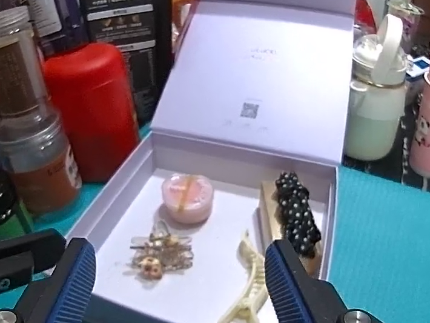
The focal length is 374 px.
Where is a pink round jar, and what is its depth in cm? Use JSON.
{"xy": [188, 197], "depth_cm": 37.9}
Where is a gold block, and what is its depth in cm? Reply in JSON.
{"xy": [268, 208], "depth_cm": 35.4}
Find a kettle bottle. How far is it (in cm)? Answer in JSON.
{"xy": [379, 97], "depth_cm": 40.8}
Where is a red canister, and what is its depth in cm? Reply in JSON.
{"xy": [93, 109], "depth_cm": 40.2}
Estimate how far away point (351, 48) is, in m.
0.42
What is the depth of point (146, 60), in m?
0.49
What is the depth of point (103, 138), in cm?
42.4
